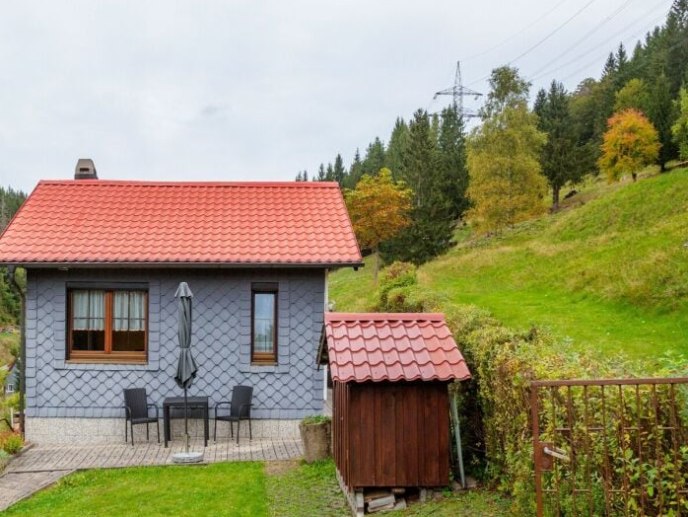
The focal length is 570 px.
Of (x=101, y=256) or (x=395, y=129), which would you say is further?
(x=395, y=129)

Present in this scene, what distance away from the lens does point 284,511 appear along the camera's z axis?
7487 millimetres

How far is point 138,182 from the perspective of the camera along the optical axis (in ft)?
44.6

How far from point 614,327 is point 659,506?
10.8 metres

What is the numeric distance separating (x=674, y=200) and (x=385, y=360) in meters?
21.8

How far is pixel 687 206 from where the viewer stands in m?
23.8

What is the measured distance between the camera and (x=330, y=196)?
1403cm

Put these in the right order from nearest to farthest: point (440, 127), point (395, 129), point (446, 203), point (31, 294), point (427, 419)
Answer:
point (427, 419)
point (31, 294)
point (446, 203)
point (440, 127)
point (395, 129)

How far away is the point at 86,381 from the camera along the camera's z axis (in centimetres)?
1090

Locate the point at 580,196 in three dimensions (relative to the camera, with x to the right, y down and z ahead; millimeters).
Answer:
(17264, -4453, 47370)

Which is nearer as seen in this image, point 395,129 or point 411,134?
point 411,134

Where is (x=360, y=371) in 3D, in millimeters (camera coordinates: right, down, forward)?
(164, 1377, 6994)

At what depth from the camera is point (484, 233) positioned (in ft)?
128

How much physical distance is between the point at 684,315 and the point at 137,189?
40.4 feet

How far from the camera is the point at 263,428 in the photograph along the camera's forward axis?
1150 cm

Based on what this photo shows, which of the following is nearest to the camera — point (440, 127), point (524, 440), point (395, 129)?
point (524, 440)

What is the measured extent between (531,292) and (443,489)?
13.5 m

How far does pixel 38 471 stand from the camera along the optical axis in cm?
899

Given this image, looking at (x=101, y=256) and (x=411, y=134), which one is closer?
(x=101, y=256)

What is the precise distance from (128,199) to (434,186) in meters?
32.4

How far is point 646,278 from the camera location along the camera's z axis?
15.7 metres

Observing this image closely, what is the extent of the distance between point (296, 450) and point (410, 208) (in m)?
30.4

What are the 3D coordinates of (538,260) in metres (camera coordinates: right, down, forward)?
(7.24, 0.18, 23.68)
